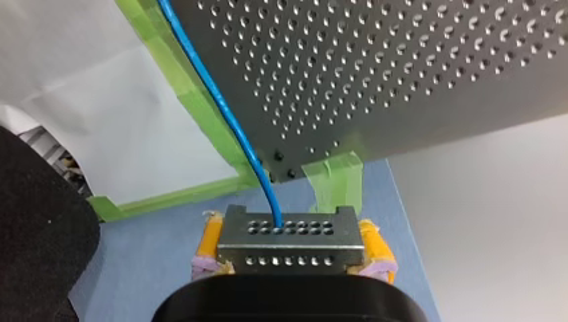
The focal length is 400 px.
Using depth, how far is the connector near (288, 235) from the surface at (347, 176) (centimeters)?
about 36.6 centimeters
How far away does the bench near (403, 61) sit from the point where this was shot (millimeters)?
about 366 millimeters
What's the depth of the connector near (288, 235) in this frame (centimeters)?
about 11.4 centimeters
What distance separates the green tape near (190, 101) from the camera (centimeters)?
about 45.1 centimeters
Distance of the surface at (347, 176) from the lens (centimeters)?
about 47.3 centimeters
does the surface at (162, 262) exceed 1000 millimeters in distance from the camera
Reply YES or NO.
NO
